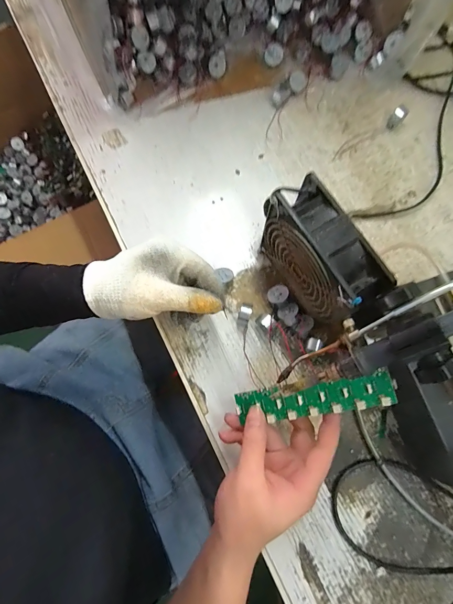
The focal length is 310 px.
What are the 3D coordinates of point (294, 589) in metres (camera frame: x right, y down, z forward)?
(0.065, 0.275, 0.295)

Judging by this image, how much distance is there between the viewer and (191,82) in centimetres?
40.4

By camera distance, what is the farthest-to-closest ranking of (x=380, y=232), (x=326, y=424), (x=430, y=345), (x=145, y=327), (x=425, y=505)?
1. (x=145, y=327)
2. (x=380, y=232)
3. (x=425, y=505)
4. (x=326, y=424)
5. (x=430, y=345)

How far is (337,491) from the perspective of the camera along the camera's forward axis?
31.5 cm

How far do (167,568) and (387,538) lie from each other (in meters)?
0.252

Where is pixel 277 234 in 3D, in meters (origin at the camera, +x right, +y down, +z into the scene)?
(0.049, -0.066, 0.301)

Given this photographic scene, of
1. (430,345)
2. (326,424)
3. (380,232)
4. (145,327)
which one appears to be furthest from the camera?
(145,327)

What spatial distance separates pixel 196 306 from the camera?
28.0 cm

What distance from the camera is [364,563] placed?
0.985 ft

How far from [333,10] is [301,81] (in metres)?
0.107

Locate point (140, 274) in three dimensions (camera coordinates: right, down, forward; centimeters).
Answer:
(-7.5, -2.4, 27.1)

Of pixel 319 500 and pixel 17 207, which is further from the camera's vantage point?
pixel 17 207

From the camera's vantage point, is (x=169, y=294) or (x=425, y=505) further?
(x=425, y=505)

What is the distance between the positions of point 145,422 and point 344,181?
0.424 meters

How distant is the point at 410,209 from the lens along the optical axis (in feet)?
1.268

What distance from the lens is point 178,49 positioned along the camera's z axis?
401 mm

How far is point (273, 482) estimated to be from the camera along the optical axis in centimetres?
25.9

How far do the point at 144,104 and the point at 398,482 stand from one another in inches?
20.97

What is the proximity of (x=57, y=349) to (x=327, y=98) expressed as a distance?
1.691 ft

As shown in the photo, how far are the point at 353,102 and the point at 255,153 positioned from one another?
6.20 inches

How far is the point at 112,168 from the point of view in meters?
0.393

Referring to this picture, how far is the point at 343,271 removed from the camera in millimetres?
253

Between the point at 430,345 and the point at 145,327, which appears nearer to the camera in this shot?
the point at 430,345
